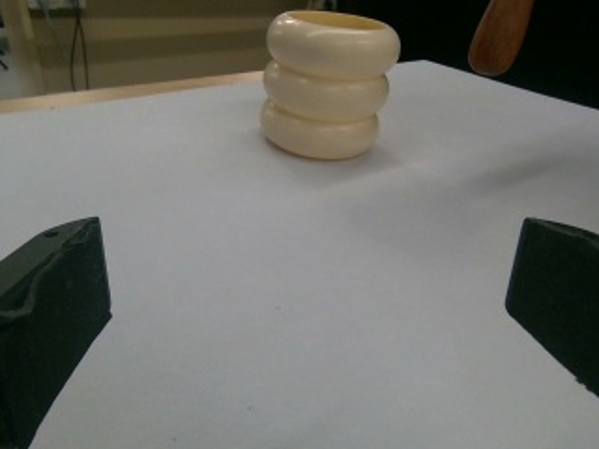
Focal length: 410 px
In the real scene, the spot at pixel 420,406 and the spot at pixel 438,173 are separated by 0.22 metres, point to point.
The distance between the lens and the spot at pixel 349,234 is 0.26 metres.
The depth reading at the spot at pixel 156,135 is 0.34 metres.
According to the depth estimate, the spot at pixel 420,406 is 0.16 metres from the camera.
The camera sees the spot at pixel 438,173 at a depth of 0.35 metres.
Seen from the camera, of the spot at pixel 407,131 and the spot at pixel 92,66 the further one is the spot at pixel 92,66.
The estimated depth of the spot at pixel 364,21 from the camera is 0.34 metres.
